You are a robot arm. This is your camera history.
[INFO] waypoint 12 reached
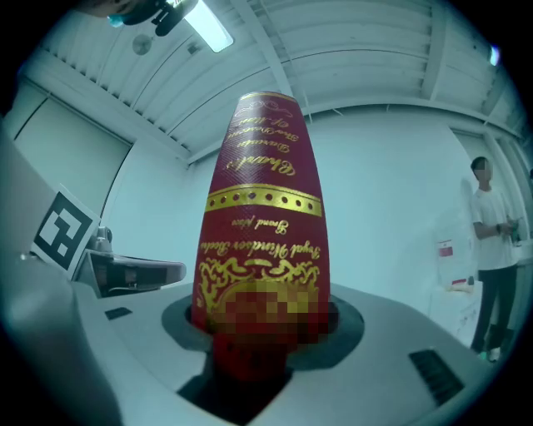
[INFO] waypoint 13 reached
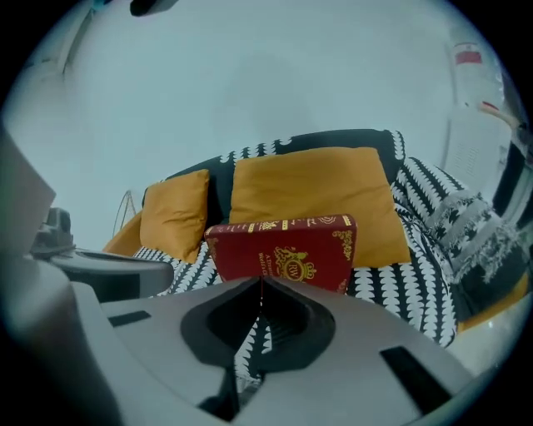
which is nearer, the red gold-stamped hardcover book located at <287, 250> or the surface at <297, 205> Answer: The red gold-stamped hardcover book located at <287, 250>.
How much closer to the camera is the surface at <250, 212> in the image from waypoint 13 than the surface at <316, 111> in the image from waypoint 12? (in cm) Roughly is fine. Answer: 90 centimeters.
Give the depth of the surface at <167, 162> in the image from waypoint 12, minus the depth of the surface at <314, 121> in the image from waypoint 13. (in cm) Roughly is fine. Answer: 129 centimeters.
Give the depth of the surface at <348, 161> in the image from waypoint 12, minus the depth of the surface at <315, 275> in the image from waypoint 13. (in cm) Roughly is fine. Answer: 82 centimeters.
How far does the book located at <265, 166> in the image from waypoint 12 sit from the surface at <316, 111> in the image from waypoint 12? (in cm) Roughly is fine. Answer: 180 centimeters.
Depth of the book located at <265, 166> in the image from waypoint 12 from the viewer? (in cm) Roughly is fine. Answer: 7 centimeters.
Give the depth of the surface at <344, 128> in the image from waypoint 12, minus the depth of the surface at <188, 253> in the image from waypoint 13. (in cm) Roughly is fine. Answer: 74 centimeters.
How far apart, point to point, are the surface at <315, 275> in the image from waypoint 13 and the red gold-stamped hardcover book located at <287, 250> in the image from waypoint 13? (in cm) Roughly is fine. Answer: 6 centimeters.
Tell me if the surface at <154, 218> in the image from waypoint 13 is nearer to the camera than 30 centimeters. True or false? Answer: False.
